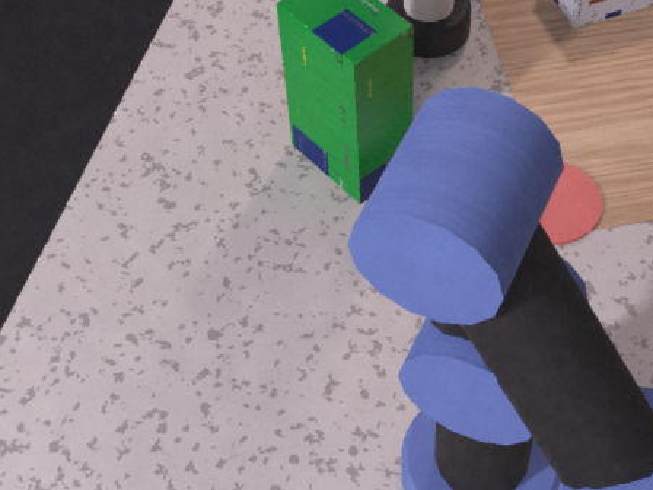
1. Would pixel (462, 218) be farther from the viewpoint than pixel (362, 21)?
No.
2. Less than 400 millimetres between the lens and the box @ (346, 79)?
No.
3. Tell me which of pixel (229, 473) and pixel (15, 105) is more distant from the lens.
Pixel (15, 105).
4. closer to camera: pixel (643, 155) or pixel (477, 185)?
Pixel (477, 185).
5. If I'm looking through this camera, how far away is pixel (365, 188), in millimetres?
1042 millimetres.
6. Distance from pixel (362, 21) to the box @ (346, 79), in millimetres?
48 millimetres.
